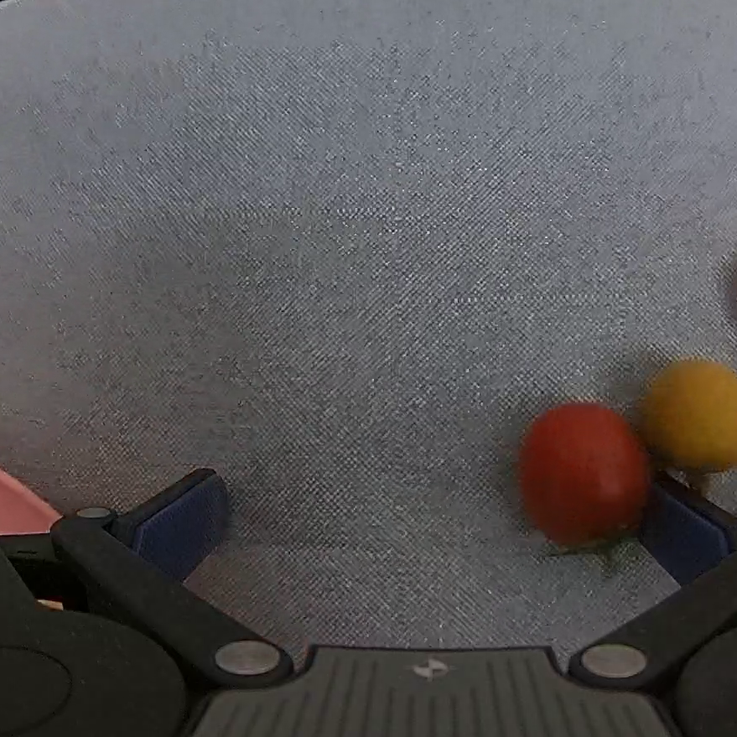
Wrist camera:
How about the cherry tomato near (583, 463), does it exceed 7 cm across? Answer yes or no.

No.

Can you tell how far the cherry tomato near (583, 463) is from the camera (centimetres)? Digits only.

12.8

